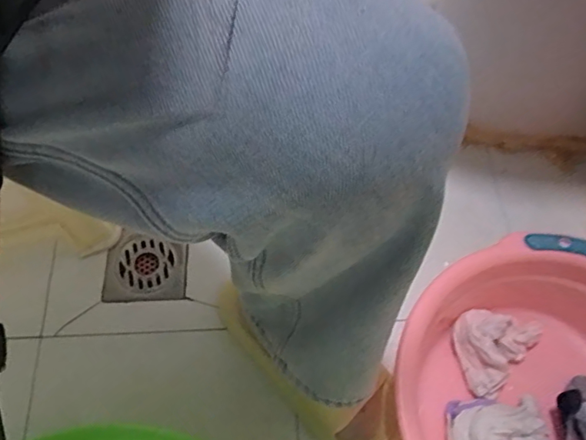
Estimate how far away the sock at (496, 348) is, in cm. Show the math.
Edge pixels: (488, 310), (489, 399)
Real span ≈ 10.3 cm
Apparent span = sqrt((489 - 488)^2 + (399 - 310)^2) = 89 px
Focal length ≈ 520 px
Depth = focal length * real span / apparent span = 520 * 10.3 / 89 = 60.2 cm
